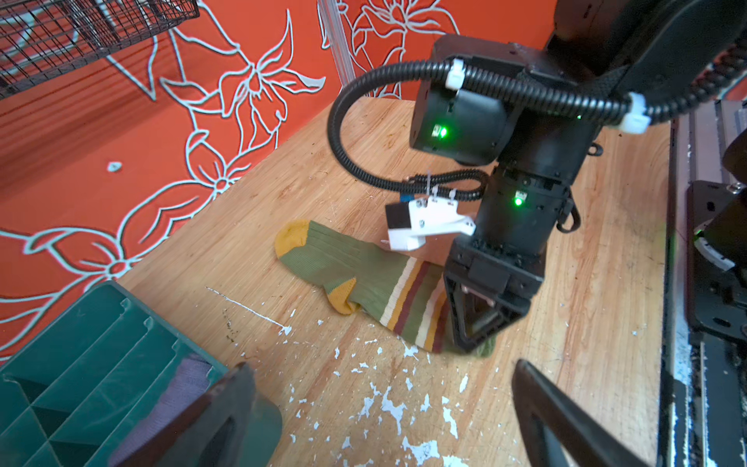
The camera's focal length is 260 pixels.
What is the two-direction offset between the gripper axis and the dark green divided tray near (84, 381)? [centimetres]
The gripper should go 33.4 centimetres to the left and 19.4 centimetres down.
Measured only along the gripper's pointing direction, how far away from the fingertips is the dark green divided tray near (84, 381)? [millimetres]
Approx. 134 millimetres.
